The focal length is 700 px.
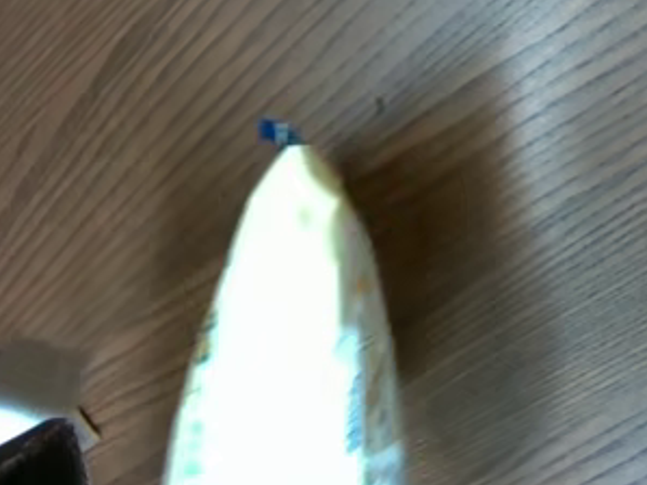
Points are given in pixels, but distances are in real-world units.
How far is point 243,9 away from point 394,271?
0.145 meters

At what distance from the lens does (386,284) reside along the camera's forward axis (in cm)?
34.6

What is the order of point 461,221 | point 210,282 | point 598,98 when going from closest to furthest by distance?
point 598,98
point 461,221
point 210,282

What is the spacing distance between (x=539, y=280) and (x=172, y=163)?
197 mm

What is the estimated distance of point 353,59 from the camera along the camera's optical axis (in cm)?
32.0

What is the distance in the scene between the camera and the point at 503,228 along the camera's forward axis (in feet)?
1.027

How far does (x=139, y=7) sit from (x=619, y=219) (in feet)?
0.833

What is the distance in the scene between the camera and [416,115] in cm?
31.5

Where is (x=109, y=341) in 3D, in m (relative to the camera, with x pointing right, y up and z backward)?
(-0.123, -0.057, -0.433)

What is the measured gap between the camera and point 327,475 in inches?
7.19

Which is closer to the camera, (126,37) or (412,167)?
(412,167)

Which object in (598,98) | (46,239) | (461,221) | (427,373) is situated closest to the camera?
(598,98)

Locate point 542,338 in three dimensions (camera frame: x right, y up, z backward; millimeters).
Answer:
(102, -45, -320)

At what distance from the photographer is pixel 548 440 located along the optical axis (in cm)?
33.3

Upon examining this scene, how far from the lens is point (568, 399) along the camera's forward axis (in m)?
0.323

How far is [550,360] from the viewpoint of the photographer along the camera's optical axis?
0.321m

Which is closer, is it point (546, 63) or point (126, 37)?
point (546, 63)

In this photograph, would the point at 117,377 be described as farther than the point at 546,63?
Yes

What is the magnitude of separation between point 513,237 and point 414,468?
0.456ft

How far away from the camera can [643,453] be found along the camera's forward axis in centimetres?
31.4

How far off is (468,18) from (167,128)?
0.167m

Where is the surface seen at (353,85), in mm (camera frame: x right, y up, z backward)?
(15, 73, -324)
